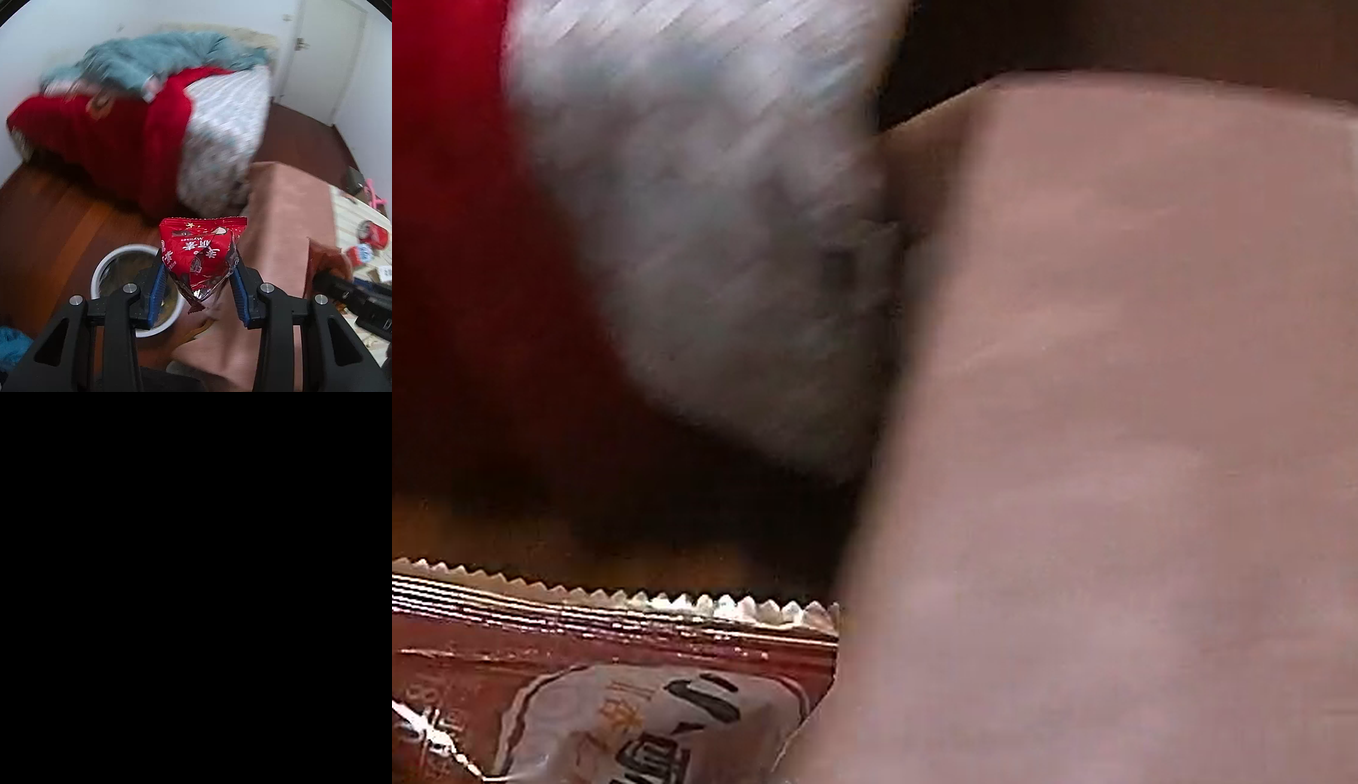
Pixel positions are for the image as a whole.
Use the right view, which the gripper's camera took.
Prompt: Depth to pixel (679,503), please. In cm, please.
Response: 87.1 cm

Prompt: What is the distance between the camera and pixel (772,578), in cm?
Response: 80.7 cm

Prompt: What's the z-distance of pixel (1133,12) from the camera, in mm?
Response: 1224 mm

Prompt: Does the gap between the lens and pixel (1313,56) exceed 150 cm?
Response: no

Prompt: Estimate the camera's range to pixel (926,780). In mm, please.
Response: 271 mm

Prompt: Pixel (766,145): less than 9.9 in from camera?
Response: no

